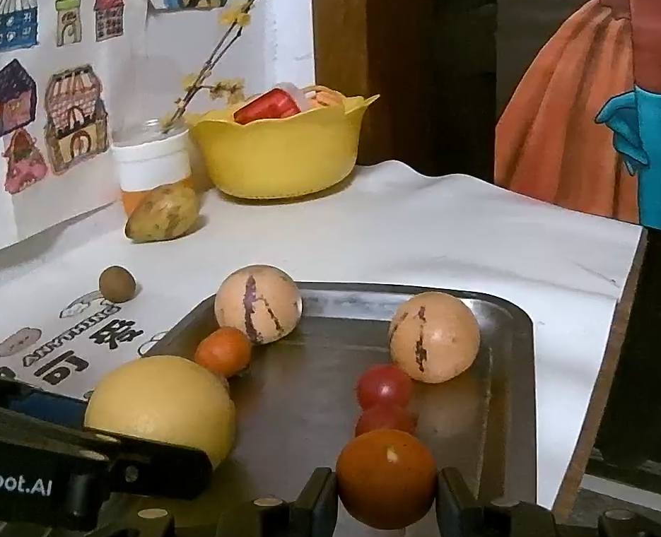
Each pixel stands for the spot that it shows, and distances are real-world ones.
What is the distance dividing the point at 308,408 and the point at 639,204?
2.247 ft

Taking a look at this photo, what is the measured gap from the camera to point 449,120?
83.0cm

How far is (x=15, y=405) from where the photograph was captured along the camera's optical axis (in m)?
0.174

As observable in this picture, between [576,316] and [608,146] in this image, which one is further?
[608,146]

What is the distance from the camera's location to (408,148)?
0.773 m

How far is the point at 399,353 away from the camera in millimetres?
247

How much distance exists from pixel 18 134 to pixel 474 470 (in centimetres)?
46.7

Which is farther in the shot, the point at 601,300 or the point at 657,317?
the point at 657,317

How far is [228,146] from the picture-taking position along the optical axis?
0.519 meters

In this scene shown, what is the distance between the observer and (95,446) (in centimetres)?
13.2

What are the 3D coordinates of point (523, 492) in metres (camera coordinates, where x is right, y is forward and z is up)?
(0.067, 0.163, -0.077)

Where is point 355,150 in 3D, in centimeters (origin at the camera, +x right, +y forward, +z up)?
(2.6, 57.5, 13.1)

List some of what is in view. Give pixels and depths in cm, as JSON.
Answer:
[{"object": "orange tomato", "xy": [388, 479], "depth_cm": 12.5}]

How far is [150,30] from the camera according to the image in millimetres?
531

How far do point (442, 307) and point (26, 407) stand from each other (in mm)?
190

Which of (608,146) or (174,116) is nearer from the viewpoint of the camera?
(174,116)

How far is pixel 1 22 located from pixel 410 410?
1.557ft

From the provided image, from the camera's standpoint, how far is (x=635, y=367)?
0.806 metres
